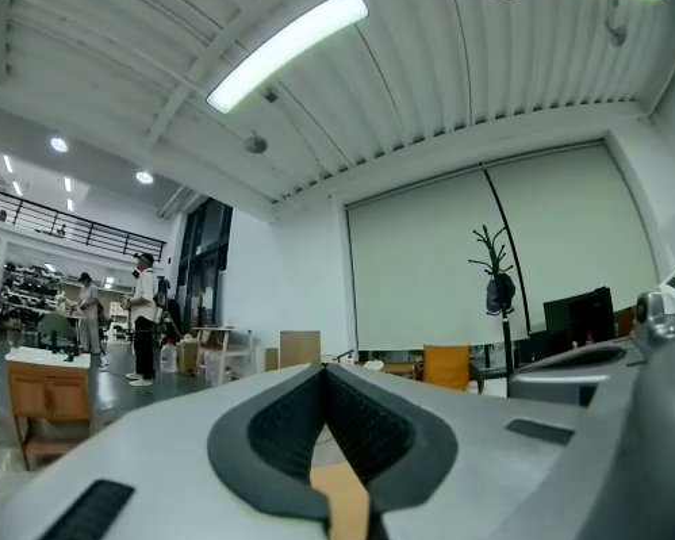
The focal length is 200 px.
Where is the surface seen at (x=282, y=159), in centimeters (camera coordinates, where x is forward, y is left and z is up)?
(215.7, 63.7, 130.1)

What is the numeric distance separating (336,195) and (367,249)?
0.83 meters

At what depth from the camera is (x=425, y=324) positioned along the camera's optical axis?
1998mm

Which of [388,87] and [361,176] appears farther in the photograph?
[361,176]

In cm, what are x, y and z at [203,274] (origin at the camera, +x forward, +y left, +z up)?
(448.9, 331.2, -11.2)

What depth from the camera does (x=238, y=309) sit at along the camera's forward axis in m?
3.13

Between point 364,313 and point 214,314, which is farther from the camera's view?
point 214,314

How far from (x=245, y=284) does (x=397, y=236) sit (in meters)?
2.44

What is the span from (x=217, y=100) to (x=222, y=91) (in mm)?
92

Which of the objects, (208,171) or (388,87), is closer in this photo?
(388,87)

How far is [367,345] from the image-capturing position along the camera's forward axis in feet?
7.36

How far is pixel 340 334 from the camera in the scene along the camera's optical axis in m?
2.21

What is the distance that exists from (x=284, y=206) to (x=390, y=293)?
6.420 feet

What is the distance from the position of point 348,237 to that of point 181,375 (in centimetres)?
313.2

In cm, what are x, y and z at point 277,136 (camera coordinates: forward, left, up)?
(181.8, 59.7, 137.9)

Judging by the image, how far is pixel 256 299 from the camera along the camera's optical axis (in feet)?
9.74

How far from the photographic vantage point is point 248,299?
3.06 meters

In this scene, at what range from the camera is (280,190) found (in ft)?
9.04

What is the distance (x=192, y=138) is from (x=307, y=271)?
2.03 m

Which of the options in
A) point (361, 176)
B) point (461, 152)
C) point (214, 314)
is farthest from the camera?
point (214, 314)

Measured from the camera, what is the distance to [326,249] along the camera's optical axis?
98.88 inches

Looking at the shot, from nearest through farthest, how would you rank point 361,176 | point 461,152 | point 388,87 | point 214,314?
point 388,87, point 461,152, point 361,176, point 214,314

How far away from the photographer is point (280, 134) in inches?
71.38
